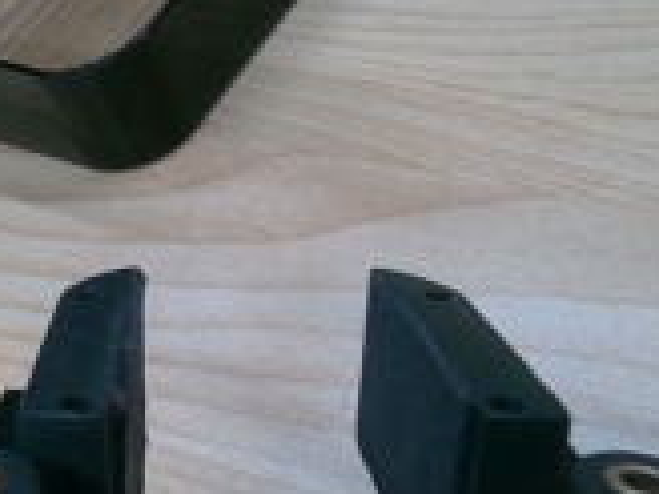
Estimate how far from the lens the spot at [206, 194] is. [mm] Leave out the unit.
188

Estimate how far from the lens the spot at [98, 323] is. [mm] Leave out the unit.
88

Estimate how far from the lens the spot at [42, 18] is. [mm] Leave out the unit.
229

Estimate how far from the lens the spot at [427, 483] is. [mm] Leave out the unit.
84

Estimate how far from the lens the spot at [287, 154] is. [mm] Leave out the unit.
190

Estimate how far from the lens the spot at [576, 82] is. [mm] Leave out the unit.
185

